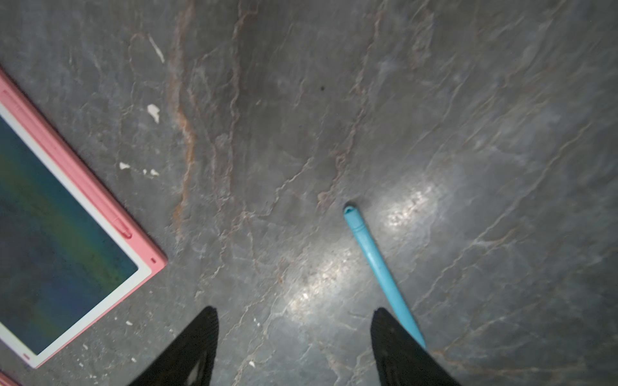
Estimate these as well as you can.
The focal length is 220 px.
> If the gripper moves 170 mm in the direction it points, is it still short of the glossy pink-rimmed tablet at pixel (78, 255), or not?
no
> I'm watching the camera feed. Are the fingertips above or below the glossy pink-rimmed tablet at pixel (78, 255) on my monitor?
The fingertips appear below the glossy pink-rimmed tablet at pixel (78, 255) in the photo.
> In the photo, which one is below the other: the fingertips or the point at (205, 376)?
The point at (205, 376) appears below the fingertips in the photo.
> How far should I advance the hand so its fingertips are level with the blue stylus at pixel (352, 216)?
Estimated 49 mm.
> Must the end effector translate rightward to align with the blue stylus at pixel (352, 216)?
yes
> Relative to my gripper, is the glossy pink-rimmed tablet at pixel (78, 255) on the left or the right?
Hmm, left.
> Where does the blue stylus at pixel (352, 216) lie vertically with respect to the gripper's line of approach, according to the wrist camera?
Looks like 18 mm up.
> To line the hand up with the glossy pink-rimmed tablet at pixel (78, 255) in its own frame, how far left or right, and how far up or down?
The gripper should go 195 mm left and 41 mm down.
